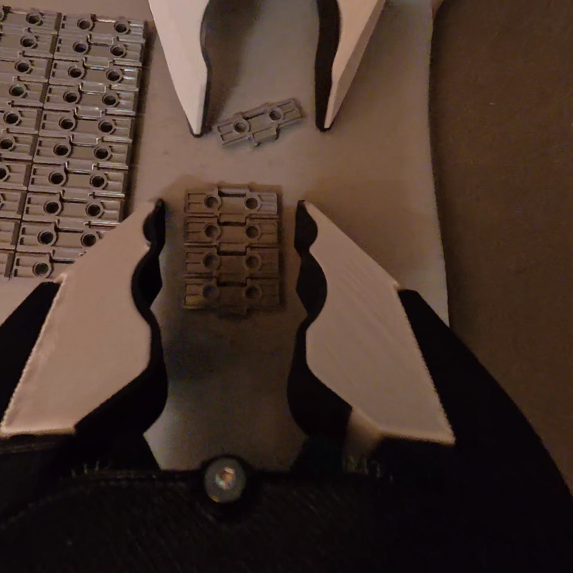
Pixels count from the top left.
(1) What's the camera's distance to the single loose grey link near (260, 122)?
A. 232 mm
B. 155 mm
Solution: B
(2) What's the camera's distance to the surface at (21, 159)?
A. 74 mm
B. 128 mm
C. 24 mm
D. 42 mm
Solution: B
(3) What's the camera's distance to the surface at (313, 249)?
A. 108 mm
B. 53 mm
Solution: A
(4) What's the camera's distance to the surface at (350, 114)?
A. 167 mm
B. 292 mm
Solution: A
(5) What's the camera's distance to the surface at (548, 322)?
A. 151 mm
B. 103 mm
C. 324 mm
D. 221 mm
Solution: A
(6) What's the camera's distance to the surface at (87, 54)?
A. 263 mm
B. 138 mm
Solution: B
